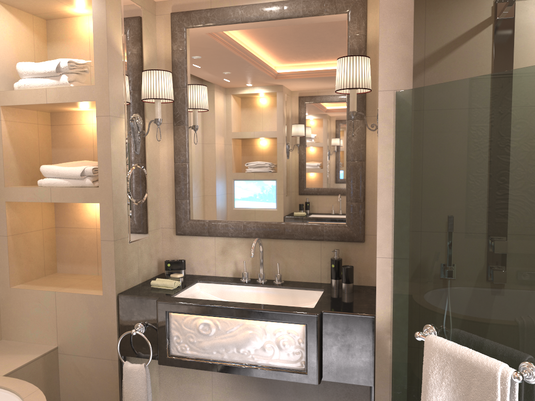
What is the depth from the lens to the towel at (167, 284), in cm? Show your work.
Edge pixels: (150, 282), (180, 285)
True size parallel to the image plane ≈ 16.8 cm
Size in the image = √((180 − 150)² + (285 − 282)²) = 30 px
Focal length ≈ 460 px
Distance = focal length × true size / size in the image = 460 × 16.8 / 30 = 257.6 cm
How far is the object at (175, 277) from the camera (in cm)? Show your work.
Edge pixels: (165, 273), (184, 278)
True size parallel to the image plane ≈ 10.8 cm
Size in the image = √((184 − 165)² + (278 − 273)²) = 20 px
Distance = focal length × true size / size in the image = 460 × 10.8 / 20 = 248.4 cm
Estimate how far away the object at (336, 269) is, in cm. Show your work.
Edge pixels: (336, 249), (336, 289)
True size parallel to the image plane ≈ 21.9 cm
Size in the image = 289 − 249 = 40 px
Distance = focal length × true size / size in the image = 460 × 21.9 / 40 = 251.8 cm
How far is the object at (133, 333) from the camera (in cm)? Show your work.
Edge pixels: (140, 323), (124, 364)
True size parallel to the image plane ≈ 22.6 cm
Size in the image = √((140 − 124)² + (364 − 323)²) = 44 px
Distance = focal length × true size / size in the image = 460 × 22.6 / 44 = 236.3 cm
